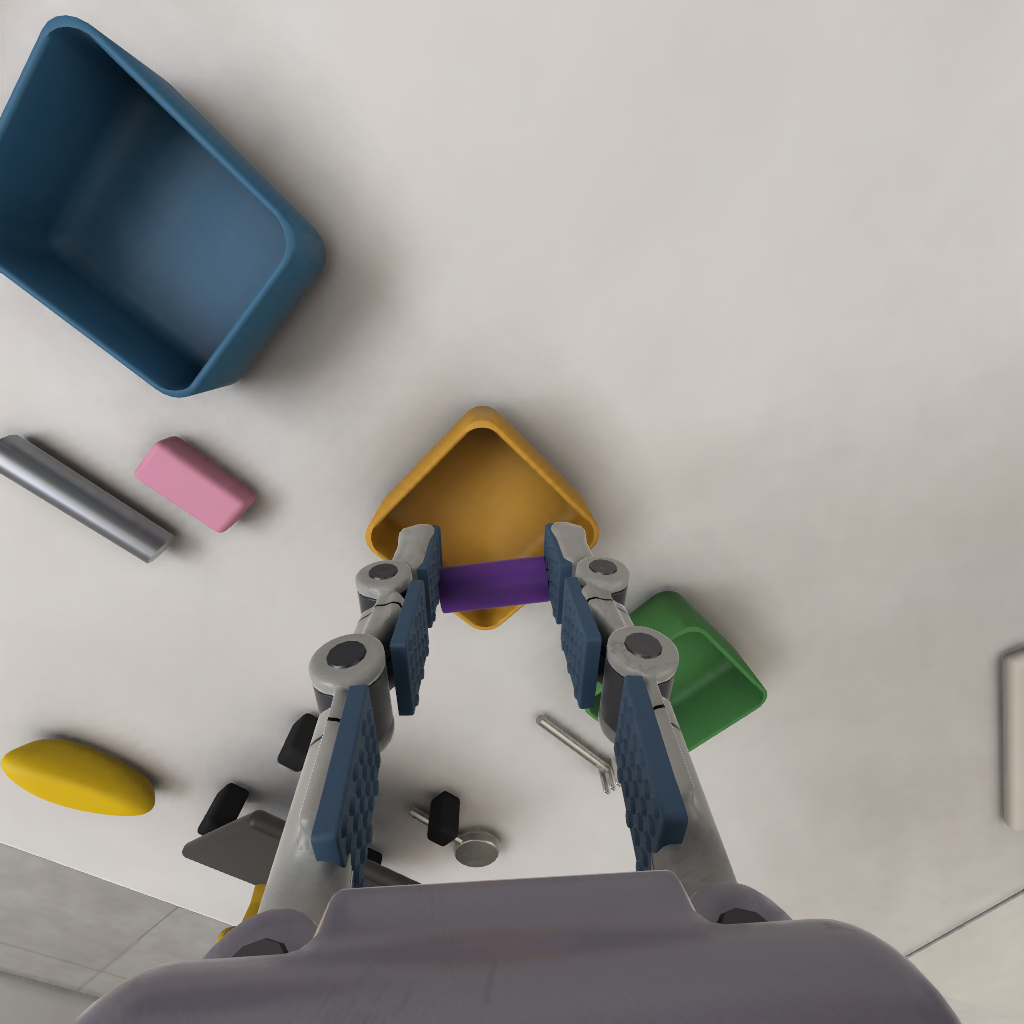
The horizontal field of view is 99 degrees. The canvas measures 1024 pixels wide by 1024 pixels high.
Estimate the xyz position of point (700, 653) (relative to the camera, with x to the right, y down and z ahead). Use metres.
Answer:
(0.111, 0.083, 0.256)

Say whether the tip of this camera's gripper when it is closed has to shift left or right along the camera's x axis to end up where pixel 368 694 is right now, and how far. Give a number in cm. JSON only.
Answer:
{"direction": "left", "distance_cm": 2.2}

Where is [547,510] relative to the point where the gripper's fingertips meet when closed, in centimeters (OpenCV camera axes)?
(2.3, -2.2, 7.5)

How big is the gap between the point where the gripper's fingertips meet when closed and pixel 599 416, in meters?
0.100

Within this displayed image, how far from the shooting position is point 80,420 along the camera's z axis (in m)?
0.188

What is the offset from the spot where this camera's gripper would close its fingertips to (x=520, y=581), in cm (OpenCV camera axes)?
(0.8, 0.1, 0.6)

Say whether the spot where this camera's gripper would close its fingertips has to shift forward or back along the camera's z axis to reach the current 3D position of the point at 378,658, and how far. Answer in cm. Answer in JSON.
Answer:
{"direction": "back", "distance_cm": 4.8}

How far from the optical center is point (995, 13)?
0.150 metres

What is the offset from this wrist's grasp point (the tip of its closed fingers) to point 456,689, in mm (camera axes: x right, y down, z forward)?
(-28, 85, 124)

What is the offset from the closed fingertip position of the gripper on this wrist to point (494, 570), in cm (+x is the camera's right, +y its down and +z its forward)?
(0.0, -0.2, 0.8)

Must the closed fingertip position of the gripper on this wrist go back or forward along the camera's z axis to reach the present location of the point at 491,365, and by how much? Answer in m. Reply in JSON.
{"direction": "forward", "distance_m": 0.050}

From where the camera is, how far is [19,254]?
14.4cm

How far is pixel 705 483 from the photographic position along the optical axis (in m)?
0.216

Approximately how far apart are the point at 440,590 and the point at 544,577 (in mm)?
35

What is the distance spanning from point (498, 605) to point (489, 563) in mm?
14

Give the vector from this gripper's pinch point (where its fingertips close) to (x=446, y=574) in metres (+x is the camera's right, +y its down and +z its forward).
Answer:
(-0.016, -0.001, 0.008)

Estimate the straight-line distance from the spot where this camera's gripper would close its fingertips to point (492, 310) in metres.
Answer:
0.112

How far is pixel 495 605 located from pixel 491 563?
1.4 cm

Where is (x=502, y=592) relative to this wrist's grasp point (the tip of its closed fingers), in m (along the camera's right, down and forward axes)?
(0.003, 0.005, 0.006)

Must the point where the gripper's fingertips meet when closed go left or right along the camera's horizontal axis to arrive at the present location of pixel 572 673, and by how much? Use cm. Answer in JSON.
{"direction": "right", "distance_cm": 2.1}
